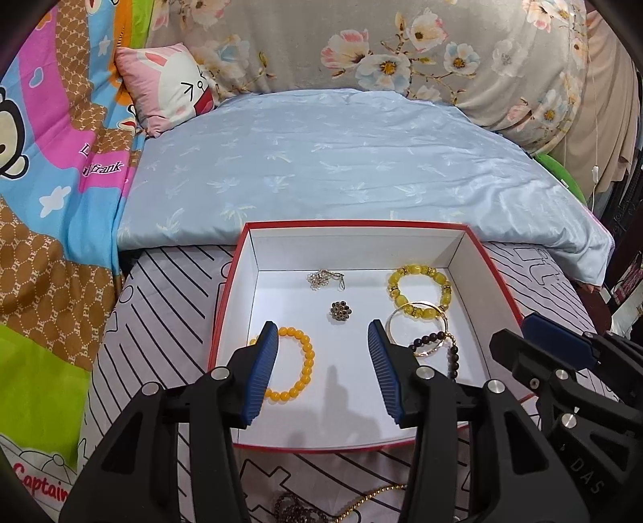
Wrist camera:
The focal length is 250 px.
sensor-to-spot at pixel column 425, row 387 distance: 68 millimetres
range to the spot at pixel column 320, row 267: 262 millimetres
the spot at pixel column 337, row 121 depth estimate: 574 millimetres
depth gap the spot at pixel column 120, row 187 vs the spot at pixel column 377, row 302: 51 millimetres
